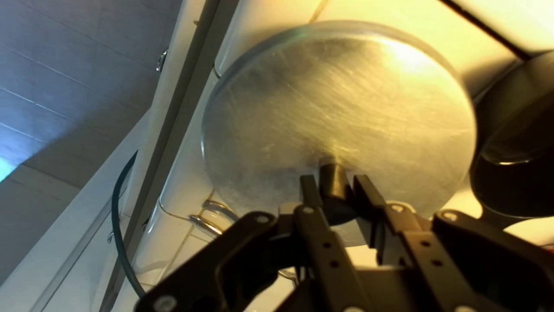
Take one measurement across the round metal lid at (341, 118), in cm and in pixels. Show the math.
Actual size: about 13.8 cm
Edges: (203, 116), (474, 120)
Size in the image = sqrt((474 - 203)^2 + (120 - 116)^2) = 271 px
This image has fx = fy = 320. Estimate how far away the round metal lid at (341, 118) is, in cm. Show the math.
Distance = focal length * actual size / size in the image = 320 * 13.8 / 271 = 16.3 cm
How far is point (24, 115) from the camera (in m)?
1.513
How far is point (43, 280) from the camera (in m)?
0.651
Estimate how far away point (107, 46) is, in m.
1.243
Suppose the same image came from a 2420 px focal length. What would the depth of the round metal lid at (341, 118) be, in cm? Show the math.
Distance = focal length * actual size / size in the image = 2420 * 13.8 / 271 = 123.2 cm
